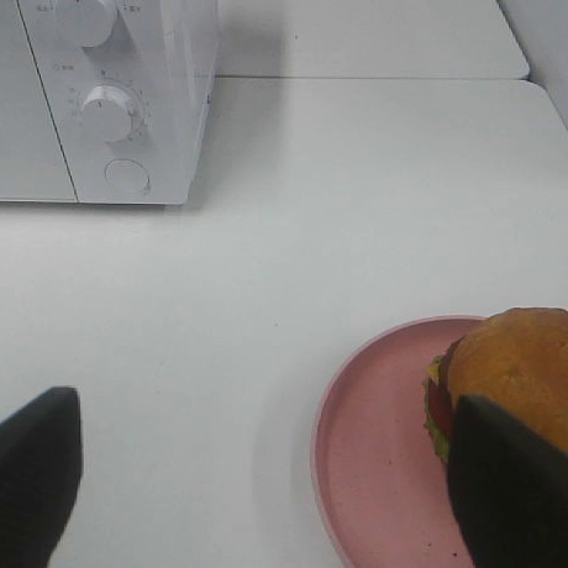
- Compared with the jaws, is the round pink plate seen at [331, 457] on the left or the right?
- For the round pink plate seen at [331, 457], it's right.
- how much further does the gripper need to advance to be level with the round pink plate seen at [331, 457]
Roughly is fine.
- Approx. 21 cm.
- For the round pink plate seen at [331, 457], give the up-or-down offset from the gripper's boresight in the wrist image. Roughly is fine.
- A correction of 16 cm down.
